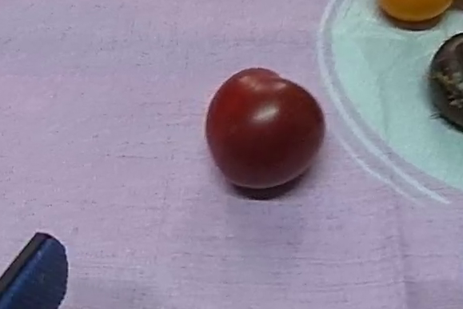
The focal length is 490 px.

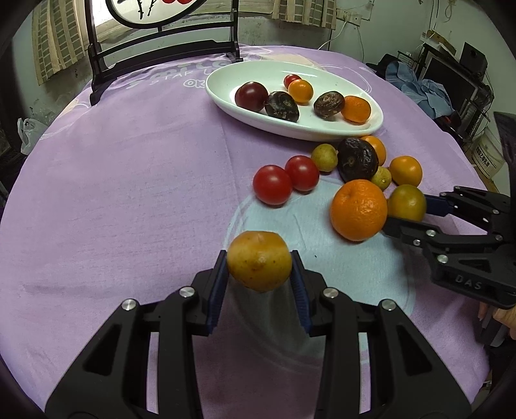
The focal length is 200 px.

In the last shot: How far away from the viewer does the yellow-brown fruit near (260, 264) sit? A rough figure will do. From the lens, the yellow-brown fruit near (260, 264) is about 0.09 m away.
